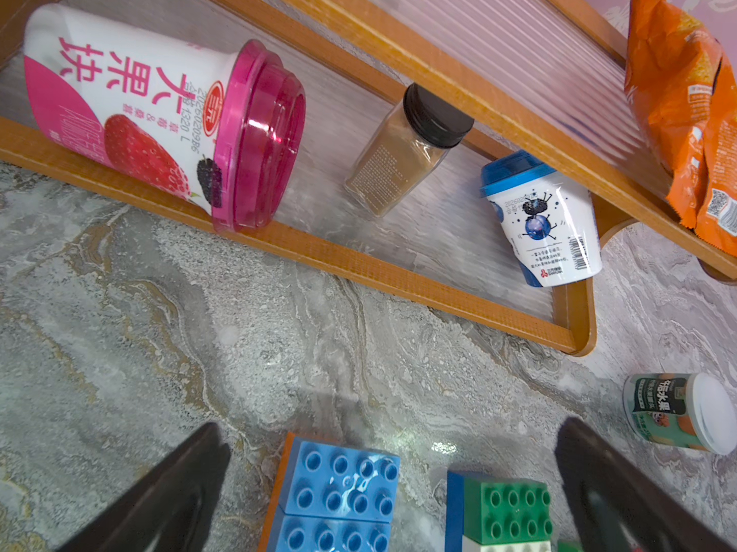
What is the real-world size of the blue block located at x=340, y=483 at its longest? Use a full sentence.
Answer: The span of the blue block located at x=340, y=483 along its longest direction is 6.5cm.
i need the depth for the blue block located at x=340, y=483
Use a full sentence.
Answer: The distance from the camera to the blue block located at x=340, y=483 is 19.0cm.
